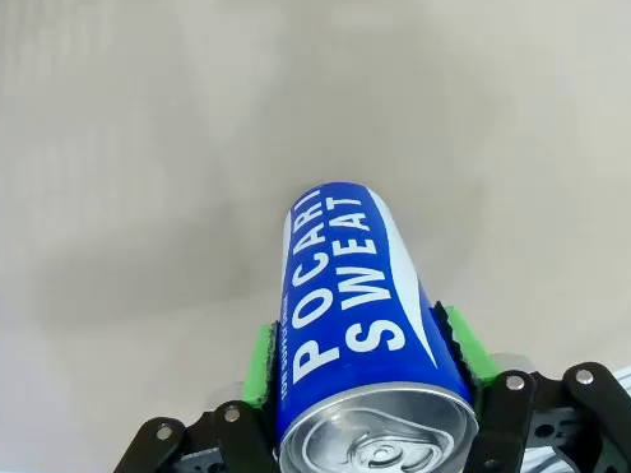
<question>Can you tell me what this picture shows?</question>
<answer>A black gripper with green pads is holding a blue and white drink can in front of a plain, pale surface.</answer>
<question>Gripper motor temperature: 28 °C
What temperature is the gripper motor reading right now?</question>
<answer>28 °C</answer>
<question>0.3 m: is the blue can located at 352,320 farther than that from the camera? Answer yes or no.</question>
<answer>no</answer>
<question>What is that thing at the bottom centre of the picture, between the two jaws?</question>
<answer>It's a Pocari Sweat drink can.</answer>
